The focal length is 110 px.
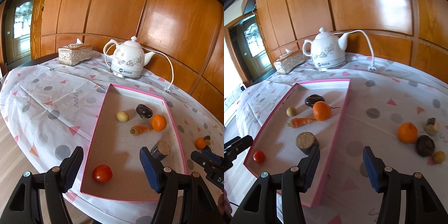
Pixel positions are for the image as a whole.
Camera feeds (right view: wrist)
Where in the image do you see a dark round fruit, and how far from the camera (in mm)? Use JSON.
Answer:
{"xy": [425, 145], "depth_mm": 128}

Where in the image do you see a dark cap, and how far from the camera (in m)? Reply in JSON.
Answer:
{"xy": [432, 126], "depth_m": 0.147}

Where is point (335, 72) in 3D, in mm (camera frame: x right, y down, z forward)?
(-2, -145, 376)

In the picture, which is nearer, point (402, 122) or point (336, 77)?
point (402, 122)

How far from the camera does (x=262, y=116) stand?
0.970ft

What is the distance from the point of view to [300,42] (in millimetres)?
638

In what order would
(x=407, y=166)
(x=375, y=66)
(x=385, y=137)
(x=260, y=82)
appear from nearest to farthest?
(x=407, y=166) → (x=385, y=137) → (x=375, y=66) → (x=260, y=82)

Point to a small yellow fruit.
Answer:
(439, 157)

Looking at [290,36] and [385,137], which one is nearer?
[385,137]

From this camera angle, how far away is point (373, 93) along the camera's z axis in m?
0.267

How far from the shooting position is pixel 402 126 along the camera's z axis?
0.529 ft

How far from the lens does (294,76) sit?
46.2cm

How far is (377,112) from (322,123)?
0.121 metres

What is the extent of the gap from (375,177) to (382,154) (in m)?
0.104

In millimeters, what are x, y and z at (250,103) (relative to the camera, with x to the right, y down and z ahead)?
(-440, -56, 412)

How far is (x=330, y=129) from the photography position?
208mm

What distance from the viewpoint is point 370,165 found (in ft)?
0.274

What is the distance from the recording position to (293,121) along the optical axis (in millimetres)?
215

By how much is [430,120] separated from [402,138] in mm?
87

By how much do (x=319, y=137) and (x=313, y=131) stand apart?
0.021 m
